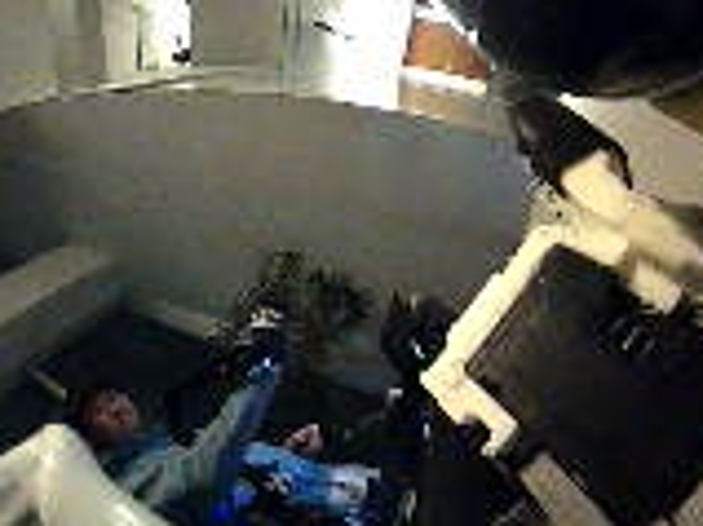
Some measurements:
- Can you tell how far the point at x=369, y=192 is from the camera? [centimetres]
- Around 192.8 centimetres.
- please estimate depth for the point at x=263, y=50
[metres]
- I'd estimate 3.660 metres.
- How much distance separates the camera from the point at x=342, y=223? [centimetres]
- Estimated at 204.3 centimetres.
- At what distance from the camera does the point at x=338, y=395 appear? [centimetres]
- 245.2 centimetres, roughly.
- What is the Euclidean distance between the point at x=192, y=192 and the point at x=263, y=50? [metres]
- Best guess: 2.515 metres.
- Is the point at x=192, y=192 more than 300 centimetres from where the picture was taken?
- no
